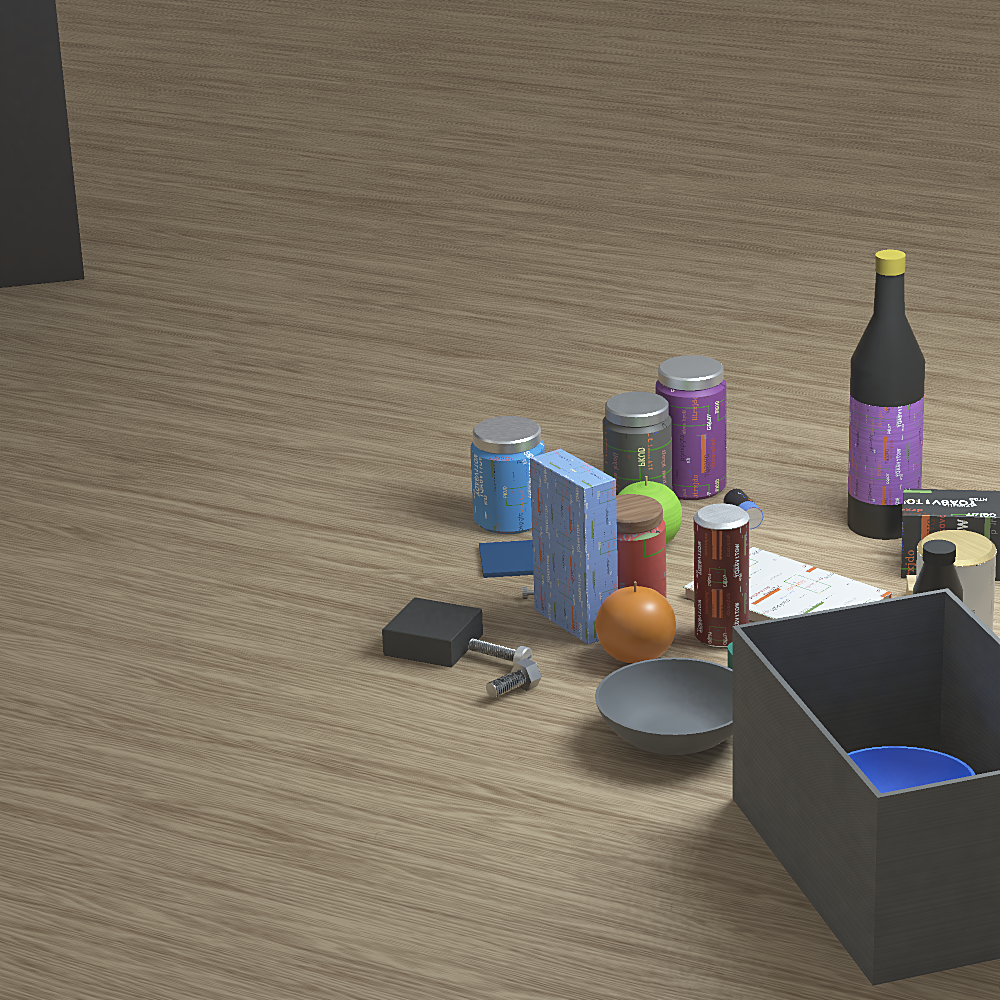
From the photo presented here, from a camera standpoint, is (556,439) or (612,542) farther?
(556,439)

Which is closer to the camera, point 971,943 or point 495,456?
point 971,943

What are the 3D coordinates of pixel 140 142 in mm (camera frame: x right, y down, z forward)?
(-553, -550, 4231)

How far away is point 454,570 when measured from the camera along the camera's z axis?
2835 mm

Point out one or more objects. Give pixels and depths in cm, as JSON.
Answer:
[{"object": "bolt", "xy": [500, 651], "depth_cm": 263.8}, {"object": "bottle", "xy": [885, 409], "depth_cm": 280.3}]

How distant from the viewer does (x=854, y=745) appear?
2.414 meters

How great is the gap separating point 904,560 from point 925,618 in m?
0.394

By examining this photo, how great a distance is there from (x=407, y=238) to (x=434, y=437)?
69.5 centimetres

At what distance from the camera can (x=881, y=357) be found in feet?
9.148

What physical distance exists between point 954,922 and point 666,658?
1.616 ft

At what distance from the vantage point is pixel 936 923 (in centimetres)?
213.6

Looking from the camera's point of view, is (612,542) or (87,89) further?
(87,89)

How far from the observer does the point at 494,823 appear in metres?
2.381

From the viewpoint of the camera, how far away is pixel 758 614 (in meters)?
2.698

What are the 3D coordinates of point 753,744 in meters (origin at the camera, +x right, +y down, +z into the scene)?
(0.215, 0.207, 2.328)

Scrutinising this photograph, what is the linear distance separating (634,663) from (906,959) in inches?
19.43

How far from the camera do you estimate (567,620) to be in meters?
2.696

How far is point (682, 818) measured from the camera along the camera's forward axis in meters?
2.377
